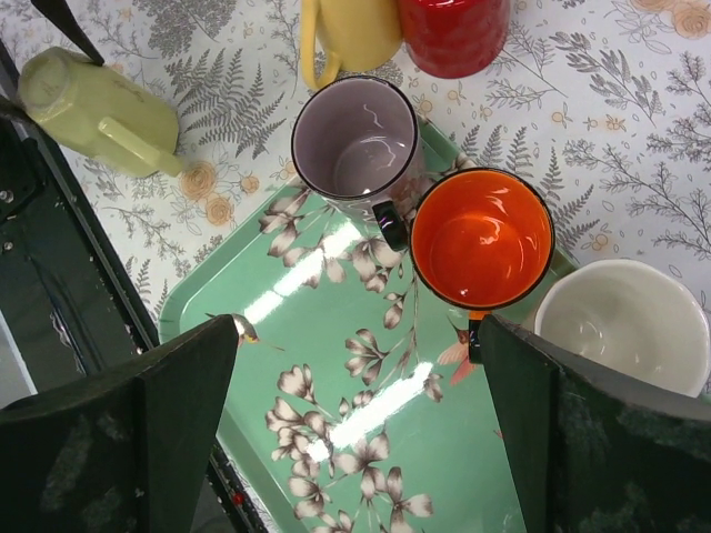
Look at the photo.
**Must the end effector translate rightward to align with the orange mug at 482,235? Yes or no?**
Yes.

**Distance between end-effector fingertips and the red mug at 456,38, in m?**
0.277 m.

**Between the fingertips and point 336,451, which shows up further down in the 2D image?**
Point 336,451.

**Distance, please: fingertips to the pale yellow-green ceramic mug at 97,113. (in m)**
0.325 m.

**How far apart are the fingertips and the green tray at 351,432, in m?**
0.232 m.

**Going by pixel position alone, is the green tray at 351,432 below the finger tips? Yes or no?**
Yes.

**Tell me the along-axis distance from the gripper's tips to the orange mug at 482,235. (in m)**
0.162 m.

